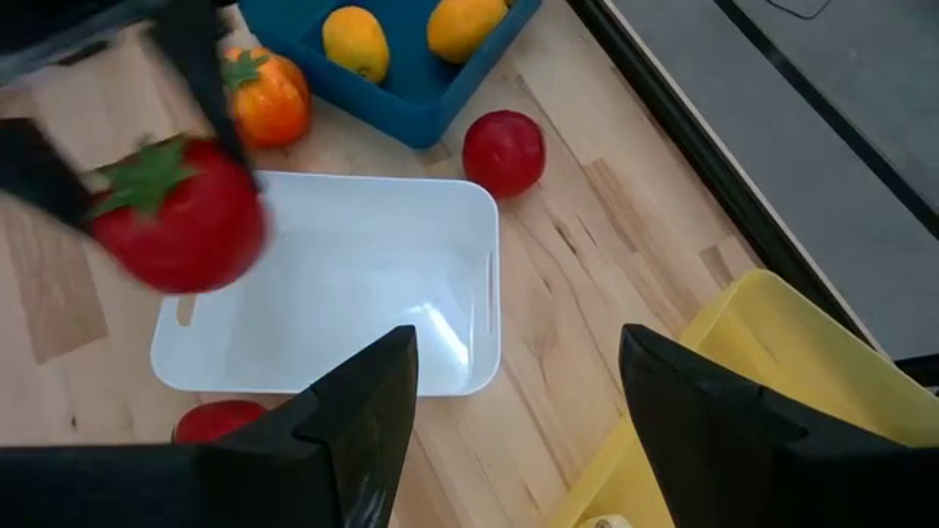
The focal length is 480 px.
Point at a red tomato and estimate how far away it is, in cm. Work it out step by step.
Location: (503, 144)
Endpoints: (503, 110), (503, 197)
Apparent size = 197 - 110 = 87 px
Real size ~ 6.6 cm
Depth = focal length * real size / apparent size = 480 * 6.6 / 87 = 36.4 cm
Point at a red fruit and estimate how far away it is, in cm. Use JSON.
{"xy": [220, 417], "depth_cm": 27.8}
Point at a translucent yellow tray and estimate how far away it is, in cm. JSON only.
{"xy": [760, 332], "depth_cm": 38.6}
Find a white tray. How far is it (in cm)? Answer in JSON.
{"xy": [379, 261], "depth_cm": 37.5}
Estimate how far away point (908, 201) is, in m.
1.52
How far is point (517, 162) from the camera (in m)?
0.37
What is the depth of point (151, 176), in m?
0.19
